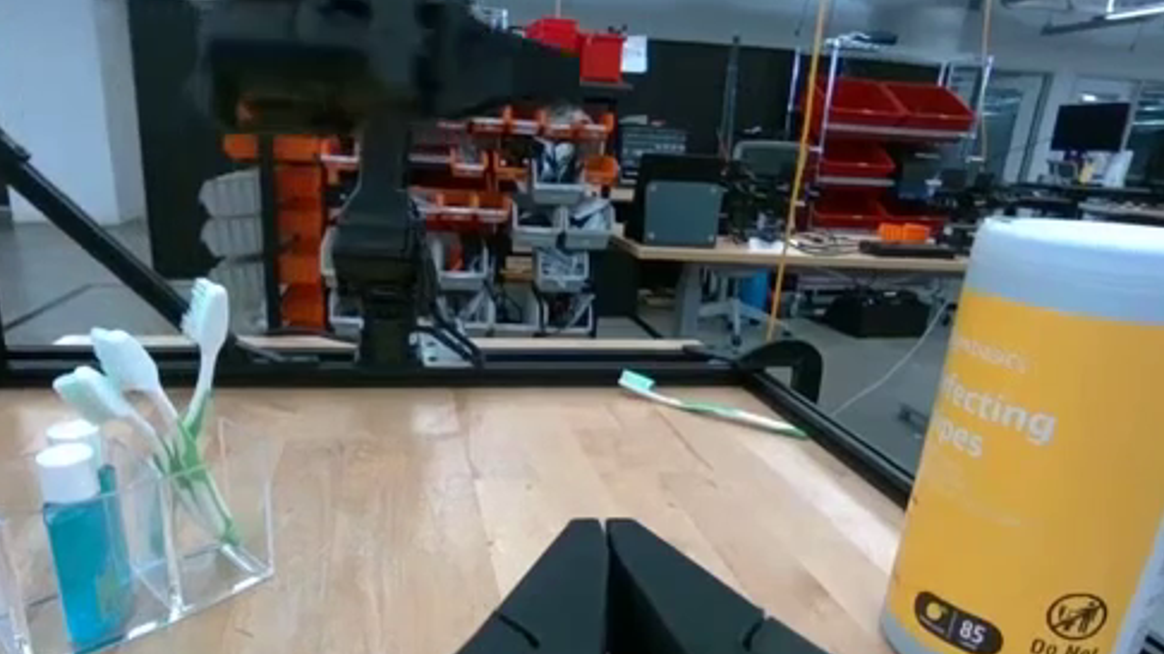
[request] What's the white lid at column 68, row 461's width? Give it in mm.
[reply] 24
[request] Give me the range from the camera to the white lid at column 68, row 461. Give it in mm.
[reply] 331
